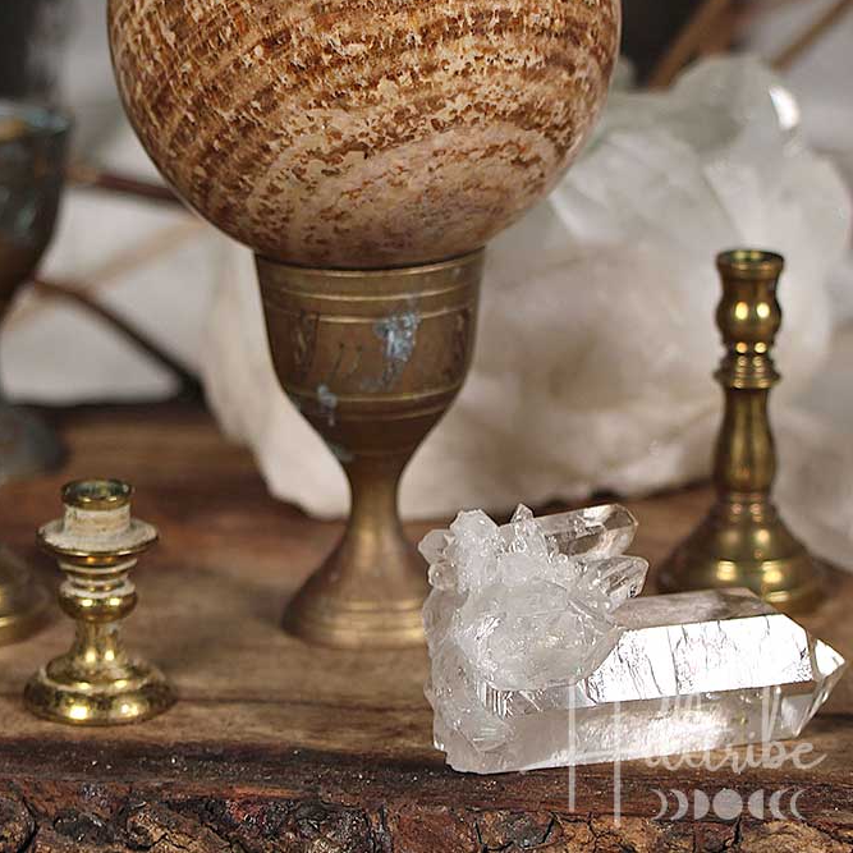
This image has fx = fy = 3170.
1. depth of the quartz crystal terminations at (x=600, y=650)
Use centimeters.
55.6 centimeters
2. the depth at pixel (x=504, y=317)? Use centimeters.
65.7 centimeters
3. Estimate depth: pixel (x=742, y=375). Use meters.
0.614 meters
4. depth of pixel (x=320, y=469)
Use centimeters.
66.8 centimeters
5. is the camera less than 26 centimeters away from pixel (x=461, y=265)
no
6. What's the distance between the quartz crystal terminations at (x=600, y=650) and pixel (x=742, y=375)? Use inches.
3.2 inches
